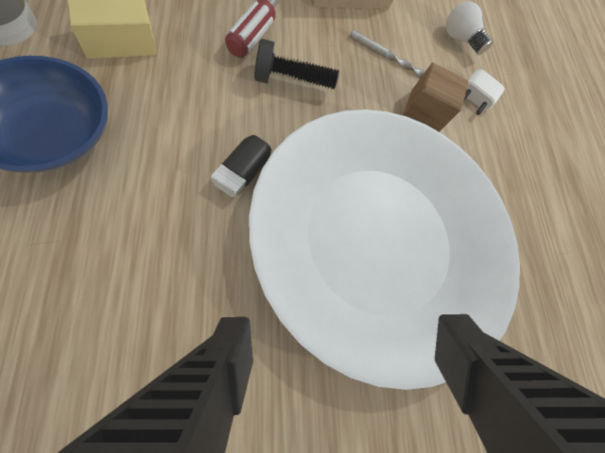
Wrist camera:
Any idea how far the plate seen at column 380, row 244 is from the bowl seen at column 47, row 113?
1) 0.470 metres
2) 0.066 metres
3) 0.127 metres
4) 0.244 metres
4
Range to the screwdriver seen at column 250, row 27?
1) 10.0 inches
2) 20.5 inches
1
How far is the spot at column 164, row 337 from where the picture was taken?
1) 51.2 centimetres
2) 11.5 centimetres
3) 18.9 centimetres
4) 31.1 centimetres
3
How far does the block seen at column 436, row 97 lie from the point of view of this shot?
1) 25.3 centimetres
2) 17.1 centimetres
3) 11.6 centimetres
1
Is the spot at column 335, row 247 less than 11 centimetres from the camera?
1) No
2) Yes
1
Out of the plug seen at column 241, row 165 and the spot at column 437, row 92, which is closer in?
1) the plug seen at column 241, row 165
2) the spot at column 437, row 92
1
